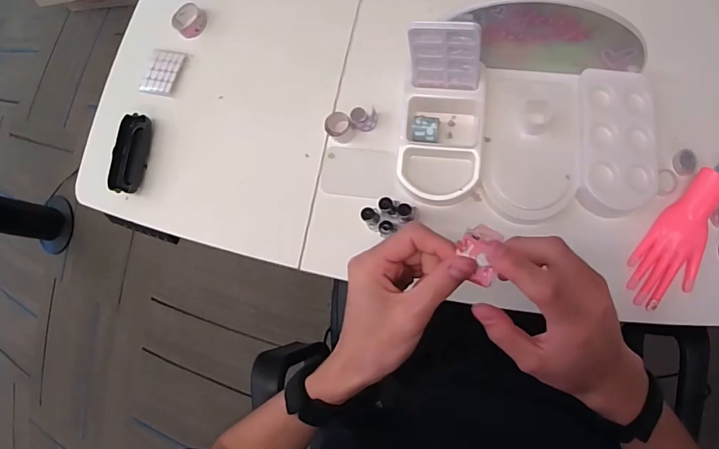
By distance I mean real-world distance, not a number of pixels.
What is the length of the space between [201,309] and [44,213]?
0.96 m

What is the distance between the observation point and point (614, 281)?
17.28 inches

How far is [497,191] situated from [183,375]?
4.136 feet

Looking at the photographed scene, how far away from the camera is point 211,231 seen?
549 mm

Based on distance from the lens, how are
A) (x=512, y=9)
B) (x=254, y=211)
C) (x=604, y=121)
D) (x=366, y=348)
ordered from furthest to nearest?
(x=254, y=211), (x=604, y=121), (x=512, y=9), (x=366, y=348)

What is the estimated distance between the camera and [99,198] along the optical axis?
590mm

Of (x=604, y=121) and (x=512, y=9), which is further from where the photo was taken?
(x=604, y=121)

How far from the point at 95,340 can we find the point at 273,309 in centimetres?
78.1

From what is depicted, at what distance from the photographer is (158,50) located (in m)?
0.59

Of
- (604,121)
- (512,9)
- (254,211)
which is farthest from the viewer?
(254,211)

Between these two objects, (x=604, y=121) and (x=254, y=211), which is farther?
(x=254, y=211)

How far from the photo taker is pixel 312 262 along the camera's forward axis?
20.24 inches

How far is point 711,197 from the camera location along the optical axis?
38.4cm

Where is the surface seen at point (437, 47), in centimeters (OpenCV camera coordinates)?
(7.7, -17.3, 40.8)

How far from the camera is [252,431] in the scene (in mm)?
375

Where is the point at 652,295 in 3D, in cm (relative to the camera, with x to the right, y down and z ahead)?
(32.5, 9.3, 41.8)

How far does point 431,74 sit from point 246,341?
1.12 meters

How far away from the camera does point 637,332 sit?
2.018 ft

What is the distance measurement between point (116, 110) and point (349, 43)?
0.38 meters

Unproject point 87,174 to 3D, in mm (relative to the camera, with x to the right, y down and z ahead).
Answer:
(-430, -63, 606)

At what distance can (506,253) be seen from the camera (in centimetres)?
25.0

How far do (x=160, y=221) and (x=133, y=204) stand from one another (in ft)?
0.19
